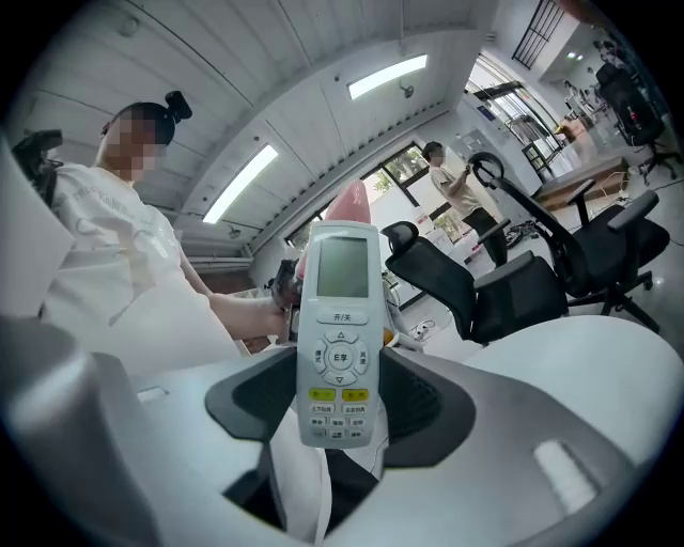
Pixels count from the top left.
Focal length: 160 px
[request] Locate a white remote control with one point.
[reply] (340, 331)
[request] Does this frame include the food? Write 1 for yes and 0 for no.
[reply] 0
